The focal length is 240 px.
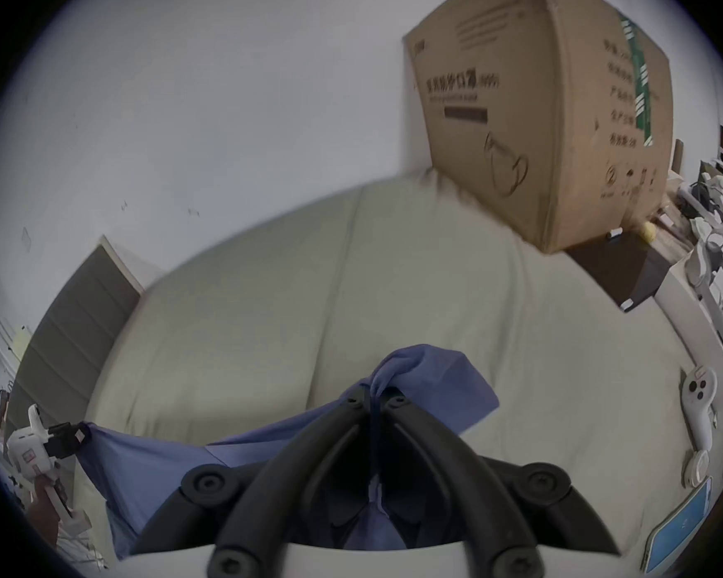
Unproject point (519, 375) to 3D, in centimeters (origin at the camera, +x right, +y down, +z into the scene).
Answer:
(17.6, 9.8, 21.3)

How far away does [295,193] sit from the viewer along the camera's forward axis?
2.588 ft

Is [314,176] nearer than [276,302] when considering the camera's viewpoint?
No

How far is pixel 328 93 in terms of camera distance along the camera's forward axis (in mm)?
579

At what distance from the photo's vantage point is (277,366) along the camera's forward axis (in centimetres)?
32.1

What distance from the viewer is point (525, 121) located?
247 mm

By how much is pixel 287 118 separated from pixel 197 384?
30.63 inches

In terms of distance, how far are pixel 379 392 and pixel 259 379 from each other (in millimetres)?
280

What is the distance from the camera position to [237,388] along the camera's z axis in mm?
309

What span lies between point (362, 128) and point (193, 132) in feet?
1.974

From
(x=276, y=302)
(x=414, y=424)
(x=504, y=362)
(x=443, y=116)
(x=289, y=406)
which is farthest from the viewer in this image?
(x=443, y=116)

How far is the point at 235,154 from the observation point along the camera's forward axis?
2.159ft

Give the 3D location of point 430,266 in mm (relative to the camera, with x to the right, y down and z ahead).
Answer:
(116, -39, 382)

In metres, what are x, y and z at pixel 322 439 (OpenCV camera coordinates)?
(-0.013, 0.049, 0.067)

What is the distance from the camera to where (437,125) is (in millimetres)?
579

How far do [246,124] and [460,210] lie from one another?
72.1 centimetres

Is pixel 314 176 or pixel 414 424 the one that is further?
pixel 314 176

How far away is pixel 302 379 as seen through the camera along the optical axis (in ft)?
0.969

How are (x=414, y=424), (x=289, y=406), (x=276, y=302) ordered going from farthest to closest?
(x=276, y=302), (x=289, y=406), (x=414, y=424)

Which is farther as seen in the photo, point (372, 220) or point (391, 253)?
point (372, 220)

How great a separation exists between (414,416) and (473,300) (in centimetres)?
27.2

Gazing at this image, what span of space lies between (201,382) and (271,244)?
1.369 ft

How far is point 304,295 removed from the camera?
0.422 metres
